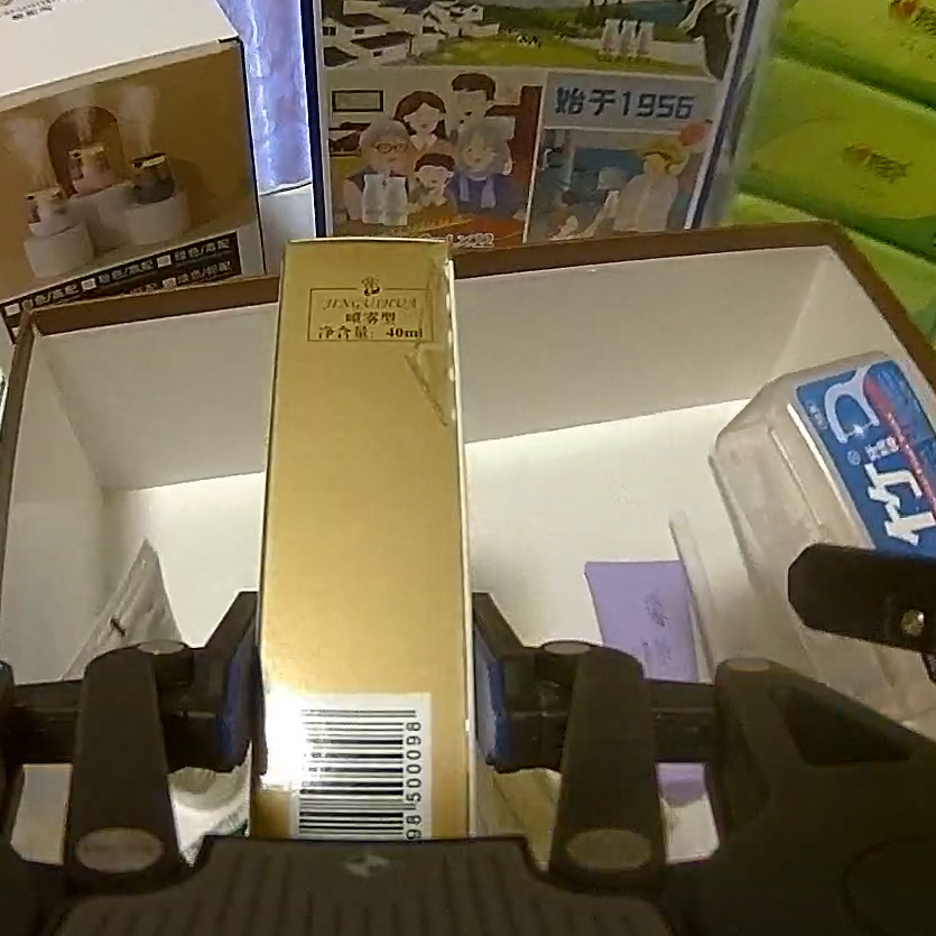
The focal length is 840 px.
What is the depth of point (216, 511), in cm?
36.7
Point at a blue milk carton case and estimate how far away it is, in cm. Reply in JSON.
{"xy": [534, 1], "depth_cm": 35.2}
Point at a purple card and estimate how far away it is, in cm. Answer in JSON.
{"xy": [642, 604], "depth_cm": 32.7}
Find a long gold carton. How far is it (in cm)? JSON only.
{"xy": [360, 482], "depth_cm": 13.9}
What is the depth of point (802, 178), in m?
0.362
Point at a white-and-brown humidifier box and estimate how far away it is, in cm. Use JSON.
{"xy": [82, 136], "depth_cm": 29.1}
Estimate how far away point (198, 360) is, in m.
0.317
